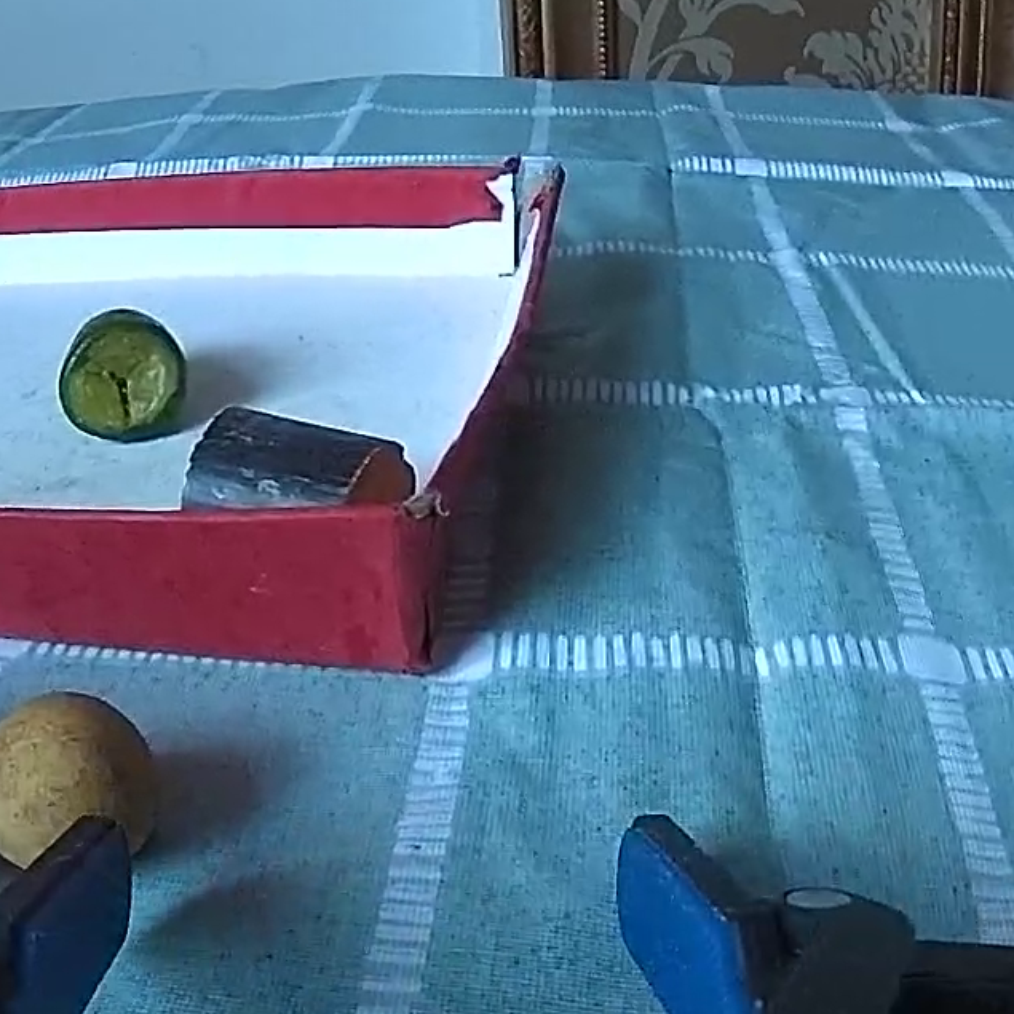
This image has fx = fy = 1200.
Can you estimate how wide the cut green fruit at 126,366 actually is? About 3.0 cm
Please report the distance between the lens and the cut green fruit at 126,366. About 28.6 cm
